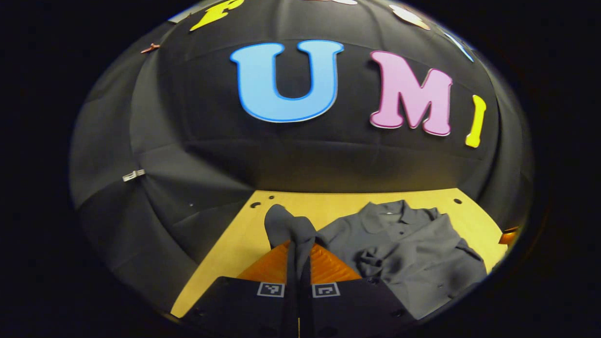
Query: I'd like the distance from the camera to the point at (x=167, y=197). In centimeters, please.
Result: The camera is 43.2 cm from the point at (x=167, y=197).
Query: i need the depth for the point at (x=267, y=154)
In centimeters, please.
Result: 51.9 cm.
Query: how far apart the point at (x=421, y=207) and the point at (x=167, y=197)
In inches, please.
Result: approx 40.1 in
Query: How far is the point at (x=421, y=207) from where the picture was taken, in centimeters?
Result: 47.8 cm.
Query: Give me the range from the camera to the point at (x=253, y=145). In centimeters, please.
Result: Estimated at 49.6 cm.
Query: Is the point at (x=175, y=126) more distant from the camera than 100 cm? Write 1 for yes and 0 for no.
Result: 0
